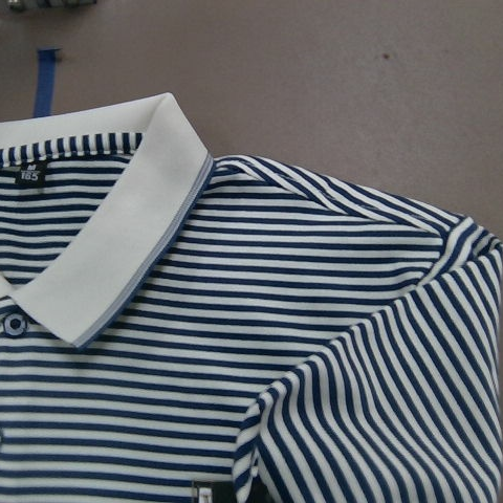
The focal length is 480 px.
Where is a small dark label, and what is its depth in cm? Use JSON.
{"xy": [30, 175], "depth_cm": 24.6}
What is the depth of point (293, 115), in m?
0.248
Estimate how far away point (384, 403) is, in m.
0.187
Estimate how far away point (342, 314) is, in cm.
21.1
